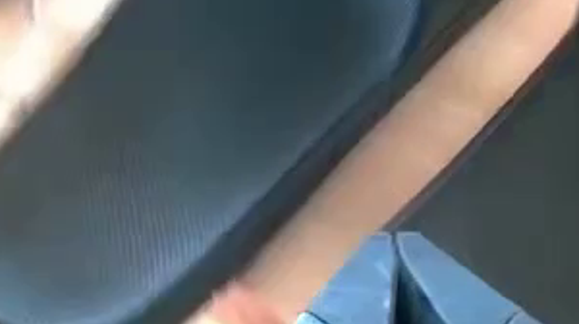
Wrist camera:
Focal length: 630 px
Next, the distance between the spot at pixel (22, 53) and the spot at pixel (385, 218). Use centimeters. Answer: 27.7 cm.
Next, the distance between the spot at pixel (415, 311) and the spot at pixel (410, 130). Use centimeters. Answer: 29.1 cm.
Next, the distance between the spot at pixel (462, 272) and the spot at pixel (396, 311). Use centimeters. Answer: 1.1 cm.
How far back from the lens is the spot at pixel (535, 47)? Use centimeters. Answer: 37.0 cm.
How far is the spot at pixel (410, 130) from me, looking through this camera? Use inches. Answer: 14.5 in.
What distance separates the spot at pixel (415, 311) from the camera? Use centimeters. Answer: 8.4 cm.
